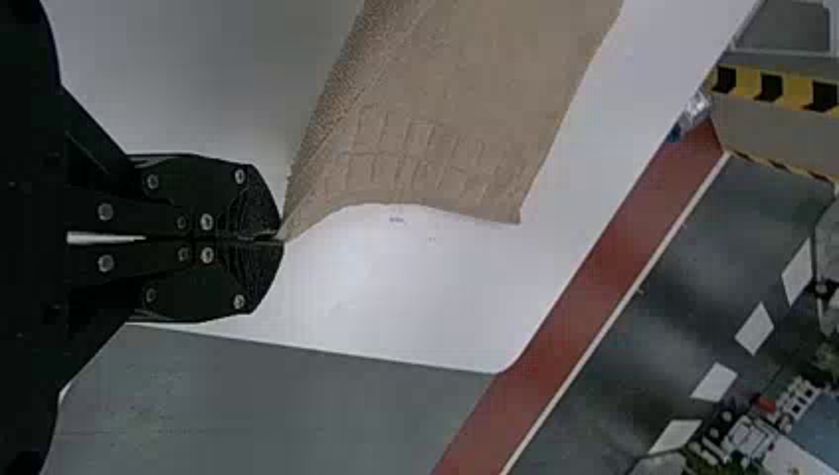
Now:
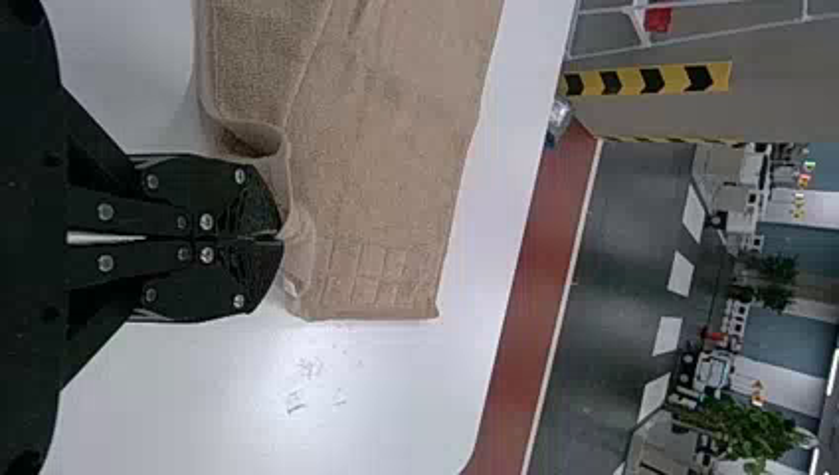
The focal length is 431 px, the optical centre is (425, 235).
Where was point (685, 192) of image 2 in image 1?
[799, 245]
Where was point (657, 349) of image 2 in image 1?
[698, 393]
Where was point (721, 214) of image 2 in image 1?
[830, 284]
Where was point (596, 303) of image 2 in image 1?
[651, 324]
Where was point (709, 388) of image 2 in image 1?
[737, 453]
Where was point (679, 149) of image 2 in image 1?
[816, 192]
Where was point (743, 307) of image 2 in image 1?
[811, 391]
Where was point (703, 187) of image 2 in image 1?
[823, 246]
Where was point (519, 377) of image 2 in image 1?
[551, 357]
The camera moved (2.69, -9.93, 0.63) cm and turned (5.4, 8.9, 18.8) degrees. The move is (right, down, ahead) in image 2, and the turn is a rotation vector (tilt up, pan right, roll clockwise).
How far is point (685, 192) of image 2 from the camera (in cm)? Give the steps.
In image 1: (799, 245)
Lens distortion: small
Without the rotation = (799, 245) rotated by (-5.4, -8.9, -18.8) degrees = (686, 184)
Shift in y = 184 − 192 = -8 px, too small to triangulate
Depth by eye ≈ 583.3 cm
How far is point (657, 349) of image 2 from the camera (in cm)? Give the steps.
In image 1: (698, 393)
Lens distortion: small
Without the rotation = (698, 393) rotated by (-5.4, -8.9, -18.8) degrees = (658, 342)
Shift in y = 342 − 349 = -7 px, too small to triangulate
Depth by eye ≈ 610.9 cm
